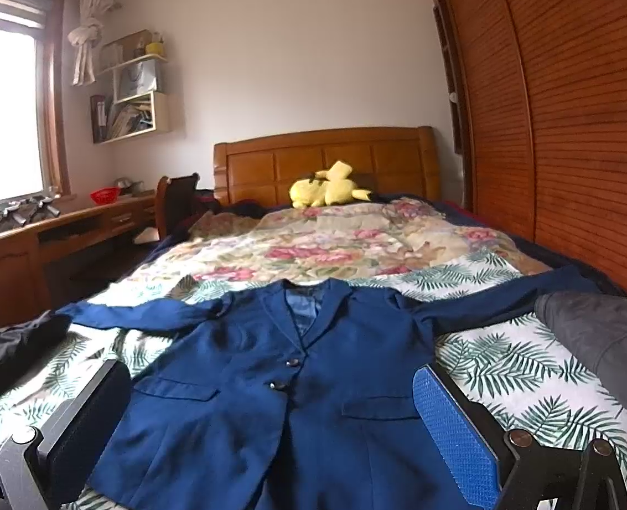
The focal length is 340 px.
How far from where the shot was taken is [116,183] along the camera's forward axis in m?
2.25

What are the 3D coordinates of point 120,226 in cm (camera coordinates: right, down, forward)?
(-112.5, -17.5, 177.0)

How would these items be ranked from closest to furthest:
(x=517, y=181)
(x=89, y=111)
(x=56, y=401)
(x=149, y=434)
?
(x=149, y=434)
(x=56, y=401)
(x=517, y=181)
(x=89, y=111)

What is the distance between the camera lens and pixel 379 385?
1.465ft

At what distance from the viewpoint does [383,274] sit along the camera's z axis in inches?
37.40

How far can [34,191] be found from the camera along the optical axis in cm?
156.9

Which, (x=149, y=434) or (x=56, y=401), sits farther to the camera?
(x=56, y=401)

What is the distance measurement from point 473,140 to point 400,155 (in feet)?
1.77

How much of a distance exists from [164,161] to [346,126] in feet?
4.37

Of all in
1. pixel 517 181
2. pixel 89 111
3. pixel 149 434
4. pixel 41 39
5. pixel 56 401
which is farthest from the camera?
pixel 89 111

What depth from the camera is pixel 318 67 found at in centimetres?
205.3

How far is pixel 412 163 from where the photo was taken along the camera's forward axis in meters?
2.08

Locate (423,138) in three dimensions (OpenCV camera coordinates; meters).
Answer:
(0.736, -0.760, 2.065)

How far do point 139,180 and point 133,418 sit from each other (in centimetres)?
237.5

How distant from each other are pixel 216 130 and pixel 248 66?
52.0cm

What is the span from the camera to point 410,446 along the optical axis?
0.32 metres

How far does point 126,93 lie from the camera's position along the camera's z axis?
1951 mm

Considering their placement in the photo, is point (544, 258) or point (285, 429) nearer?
point (285, 429)

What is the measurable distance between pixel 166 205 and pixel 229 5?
164.5cm

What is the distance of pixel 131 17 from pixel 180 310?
2.66 meters

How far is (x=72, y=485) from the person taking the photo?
0.178ft

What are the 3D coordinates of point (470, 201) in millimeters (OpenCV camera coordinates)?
(901, -305, 1779)

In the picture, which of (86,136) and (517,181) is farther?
(86,136)
